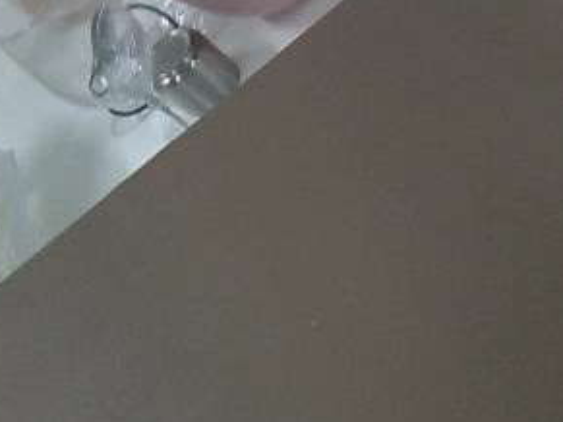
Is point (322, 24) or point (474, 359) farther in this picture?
point (322, 24)

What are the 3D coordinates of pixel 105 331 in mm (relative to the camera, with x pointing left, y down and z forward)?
(93, 65, 494)

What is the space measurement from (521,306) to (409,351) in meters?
0.06

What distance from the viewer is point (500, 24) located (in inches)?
17.37

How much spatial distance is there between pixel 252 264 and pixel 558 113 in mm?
168

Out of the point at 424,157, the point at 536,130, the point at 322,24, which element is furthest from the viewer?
the point at 322,24

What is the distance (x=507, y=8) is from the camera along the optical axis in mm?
442

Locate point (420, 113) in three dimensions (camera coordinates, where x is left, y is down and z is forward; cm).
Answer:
(-6.9, -4.9, 44.5)

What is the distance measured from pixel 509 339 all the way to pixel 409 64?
0.519 feet

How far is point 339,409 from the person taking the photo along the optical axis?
40.3cm

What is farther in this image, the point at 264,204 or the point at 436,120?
the point at 264,204

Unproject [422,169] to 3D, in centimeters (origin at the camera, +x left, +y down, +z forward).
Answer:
(-6.8, -2.0, 43.1)

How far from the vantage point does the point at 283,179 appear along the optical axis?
47.3cm

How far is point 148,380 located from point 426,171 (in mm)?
177

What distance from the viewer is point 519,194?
1.309 feet

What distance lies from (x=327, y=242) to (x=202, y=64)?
158 mm

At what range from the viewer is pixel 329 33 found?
497 mm

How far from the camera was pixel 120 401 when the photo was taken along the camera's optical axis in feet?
1.54

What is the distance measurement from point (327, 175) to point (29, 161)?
342mm

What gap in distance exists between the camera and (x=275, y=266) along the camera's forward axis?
45.3cm

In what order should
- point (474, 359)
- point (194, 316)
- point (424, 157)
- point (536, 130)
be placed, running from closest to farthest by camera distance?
point (474, 359) → point (536, 130) → point (424, 157) → point (194, 316)

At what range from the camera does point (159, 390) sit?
46.0 centimetres

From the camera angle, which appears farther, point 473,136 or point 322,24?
point 322,24
